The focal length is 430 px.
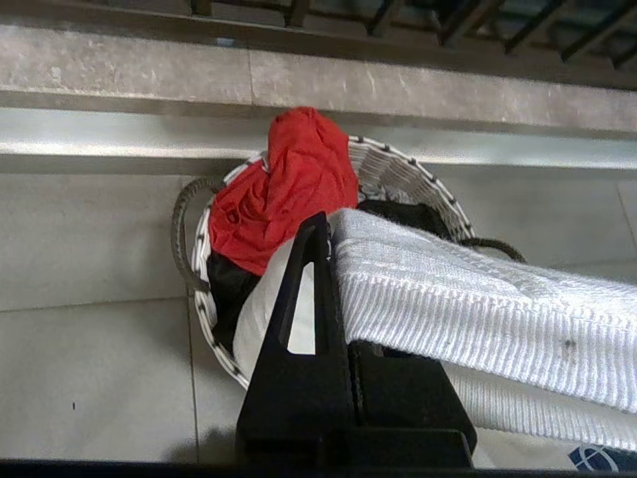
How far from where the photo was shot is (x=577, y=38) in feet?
2.494

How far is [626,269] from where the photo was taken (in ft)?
3.776

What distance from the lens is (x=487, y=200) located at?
104.8 cm

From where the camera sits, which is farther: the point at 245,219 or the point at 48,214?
the point at 48,214

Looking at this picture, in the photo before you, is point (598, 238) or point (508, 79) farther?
point (598, 238)

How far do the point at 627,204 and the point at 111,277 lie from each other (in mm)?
1308

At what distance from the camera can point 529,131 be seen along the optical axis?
0.822 meters

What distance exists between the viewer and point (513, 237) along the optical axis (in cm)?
104.6

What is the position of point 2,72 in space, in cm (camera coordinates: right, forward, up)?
(-38.9, 51.1, 20.5)

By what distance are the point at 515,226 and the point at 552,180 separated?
198mm

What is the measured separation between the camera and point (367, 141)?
0.599 metres

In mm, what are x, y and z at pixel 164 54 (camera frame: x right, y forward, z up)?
(-214, 592, 257)

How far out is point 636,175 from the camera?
123.5 cm

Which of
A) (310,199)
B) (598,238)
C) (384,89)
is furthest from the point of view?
(598,238)

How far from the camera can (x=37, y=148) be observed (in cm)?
66.5

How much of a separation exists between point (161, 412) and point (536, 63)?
860 millimetres

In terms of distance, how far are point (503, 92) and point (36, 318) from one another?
2.886ft

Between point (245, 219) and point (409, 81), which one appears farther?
point (409, 81)

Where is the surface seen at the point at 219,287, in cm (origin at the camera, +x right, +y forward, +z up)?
(-11.6, 50.1, -5.7)

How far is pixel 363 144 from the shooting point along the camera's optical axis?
599 mm

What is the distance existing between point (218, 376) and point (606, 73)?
0.906 meters

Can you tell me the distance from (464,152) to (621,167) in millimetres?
543

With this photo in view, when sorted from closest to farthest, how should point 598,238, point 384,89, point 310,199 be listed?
point 310,199
point 384,89
point 598,238
